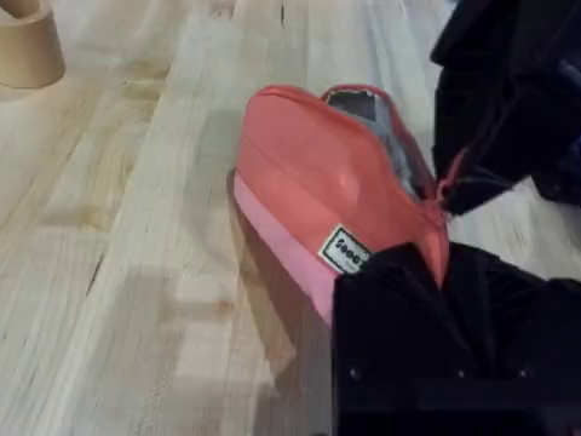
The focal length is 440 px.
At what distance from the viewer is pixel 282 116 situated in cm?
23.7

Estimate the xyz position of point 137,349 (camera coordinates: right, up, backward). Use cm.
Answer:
(-9.0, -7.8, -26.9)

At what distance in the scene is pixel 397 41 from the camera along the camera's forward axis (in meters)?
0.574

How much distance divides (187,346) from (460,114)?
0.205 metres

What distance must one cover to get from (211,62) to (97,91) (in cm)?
11.7

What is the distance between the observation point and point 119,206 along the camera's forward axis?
33.1 cm

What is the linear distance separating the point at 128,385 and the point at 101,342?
3.2 cm

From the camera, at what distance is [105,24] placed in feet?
1.543

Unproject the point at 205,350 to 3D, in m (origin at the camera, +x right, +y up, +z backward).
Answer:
(-0.052, -0.082, -0.275)

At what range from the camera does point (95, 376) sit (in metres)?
0.256

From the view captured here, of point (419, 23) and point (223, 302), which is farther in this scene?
point (419, 23)

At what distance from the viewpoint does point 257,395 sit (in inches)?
10.37

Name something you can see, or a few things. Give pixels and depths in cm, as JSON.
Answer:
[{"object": "tan roll", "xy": [15, 45], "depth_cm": 36.0}]

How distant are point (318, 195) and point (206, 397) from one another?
0.136 meters

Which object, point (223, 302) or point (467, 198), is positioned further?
point (223, 302)

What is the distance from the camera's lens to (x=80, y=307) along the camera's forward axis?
0.279 m

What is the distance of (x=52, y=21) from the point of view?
37.5cm

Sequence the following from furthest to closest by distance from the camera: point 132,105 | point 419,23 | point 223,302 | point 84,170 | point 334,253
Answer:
point 419,23
point 132,105
point 84,170
point 223,302
point 334,253
